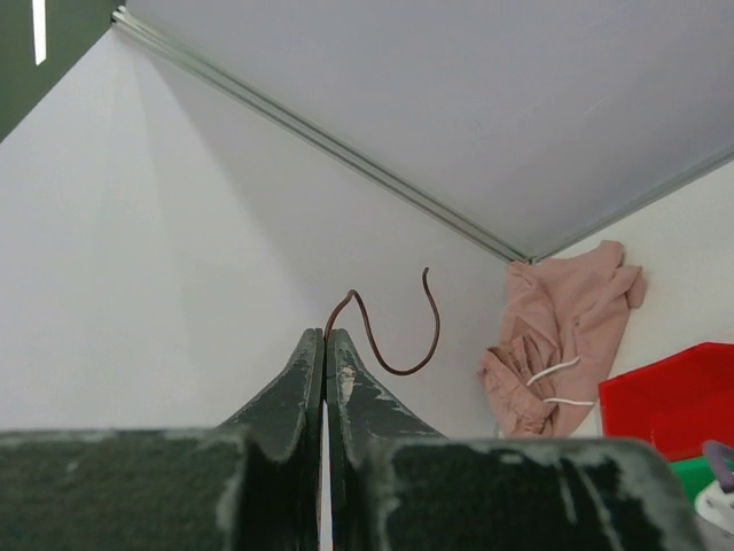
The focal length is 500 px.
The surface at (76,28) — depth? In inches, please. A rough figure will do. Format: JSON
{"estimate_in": 129}
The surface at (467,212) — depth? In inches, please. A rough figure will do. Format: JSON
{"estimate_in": 42}
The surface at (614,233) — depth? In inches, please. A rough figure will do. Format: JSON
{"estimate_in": 35}
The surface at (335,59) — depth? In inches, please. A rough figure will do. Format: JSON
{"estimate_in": 34}
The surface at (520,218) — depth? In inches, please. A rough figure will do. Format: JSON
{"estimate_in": 41}
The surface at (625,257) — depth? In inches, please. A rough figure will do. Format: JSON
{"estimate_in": 33}
